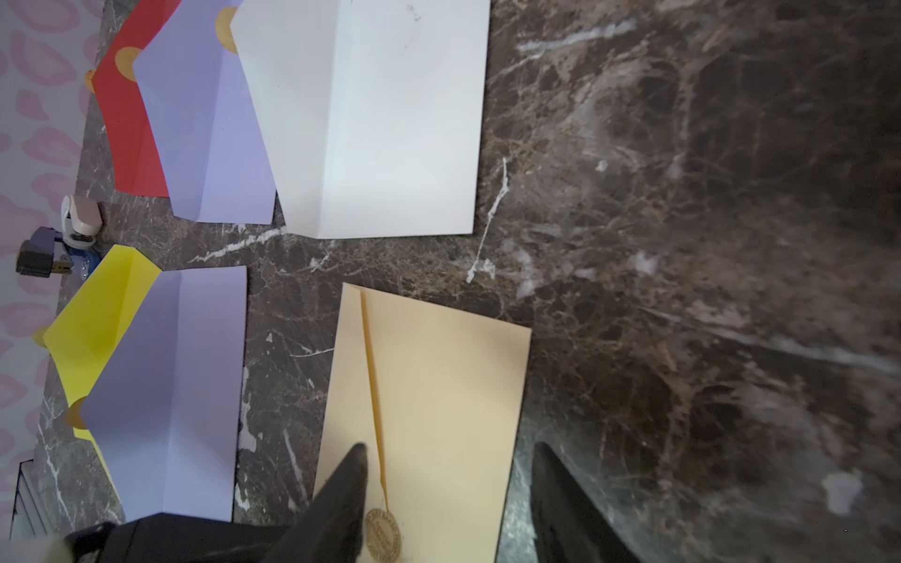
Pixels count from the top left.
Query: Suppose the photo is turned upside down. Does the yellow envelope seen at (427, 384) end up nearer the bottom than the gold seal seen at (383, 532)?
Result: Yes
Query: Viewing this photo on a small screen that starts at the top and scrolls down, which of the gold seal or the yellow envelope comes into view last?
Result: The gold seal
